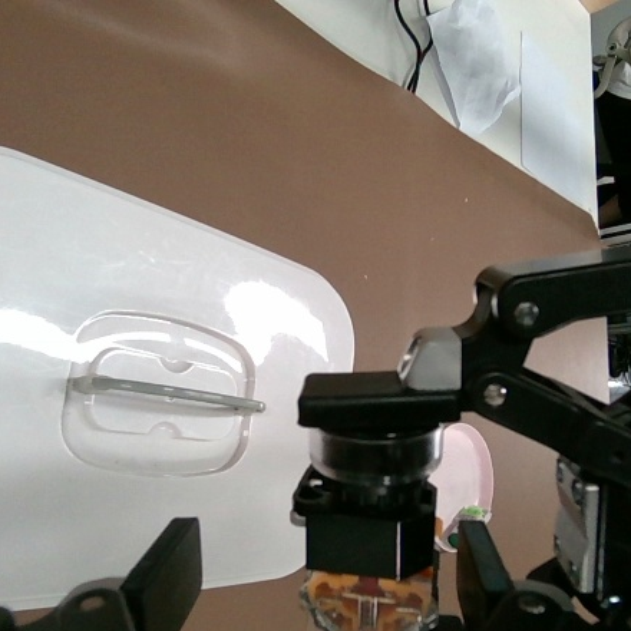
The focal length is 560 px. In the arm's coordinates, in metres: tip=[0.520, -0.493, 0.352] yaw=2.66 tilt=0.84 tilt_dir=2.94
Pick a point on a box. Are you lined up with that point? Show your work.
Box: pixel (72, 330)
Spot straight below the gripper: (327, 560)
Gap right in the picture ~ -0.007 m
Gap up in the picture ~ 0.092 m
Picture right, in the arm's axes = (cos(yaw), sin(yaw)) = (cos(2.66), sin(2.66)) = (-0.886, 0.463)
Picture up, in the arm's axes = (-sin(yaw), cos(yaw)) = (-0.463, -0.886)
Move = gap right * picture right + gap up * picture up = -0.007 * (-0.886, 0.463) + 0.092 * (-0.463, -0.886) = (-0.036, -0.085) m
Goal = tip + move = (0.520, -0.493) + (-0.036, -0.085) = (0.484, -0.578) m
Distance to move = sqrt((-0.036)**2 + (-0.085)**2) = 0.092 m
Lined up (within 0.02 m)? 0.092 >= 0.02, so no
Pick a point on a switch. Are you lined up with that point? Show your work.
Switch: pixel (366, 551)
Spot straight below the gripper: (327, 560)
Gap right in the picture ~ -0.018 m (measured in the arm's xy plane; from this camera angle, the point appears right of the landing spot)
Gap up in the picture ~ 0.011 m
Picture right, in the arm's axes = (cos(yaw), sin(yaw)) = (cos(2.66), sin(2.66)) = (-0.886, 0.463)
Picture up, in the arm's axes = (-sin(yaw), cos(yaw)) = (-0.463, -0.886)
Move = gap right * picture right + gap up * picture up = -0.018 * (-0.886, 0.463) + 0.011 * (-0.463, -0.886) = (0.011, -0.018) m
Goal = tip + move = (0.520, -0.493) + (0.011, -0.018) = (0.531, -0.511) m
Distance to move = sqrt(0.011**2 + (-0.018)**2) = 0.021 m
Lined up (within 0.02 m)? 0.021 >= 0.02, so no
